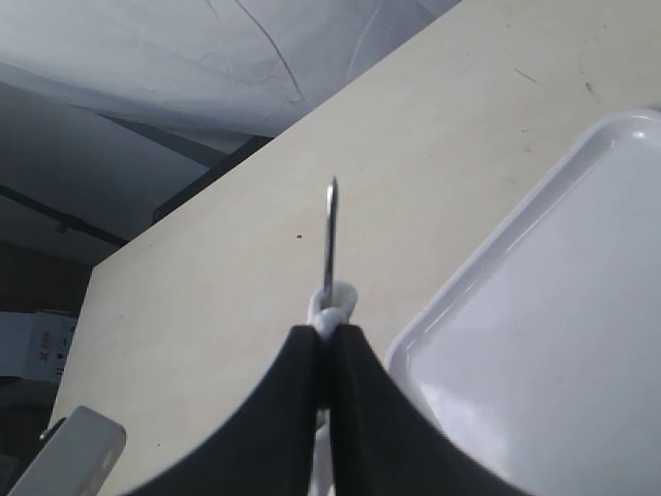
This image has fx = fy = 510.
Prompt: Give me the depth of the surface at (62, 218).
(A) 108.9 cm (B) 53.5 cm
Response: (A) 108.9 cm

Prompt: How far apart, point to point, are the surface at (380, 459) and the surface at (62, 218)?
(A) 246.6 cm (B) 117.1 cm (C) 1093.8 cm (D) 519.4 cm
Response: (B) 117.1 cm

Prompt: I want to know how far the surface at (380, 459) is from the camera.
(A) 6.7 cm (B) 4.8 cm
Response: (A) 6.7 cm

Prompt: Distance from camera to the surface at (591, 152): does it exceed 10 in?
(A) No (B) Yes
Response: (B) Yes

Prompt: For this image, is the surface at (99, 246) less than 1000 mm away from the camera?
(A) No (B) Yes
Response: (A) No

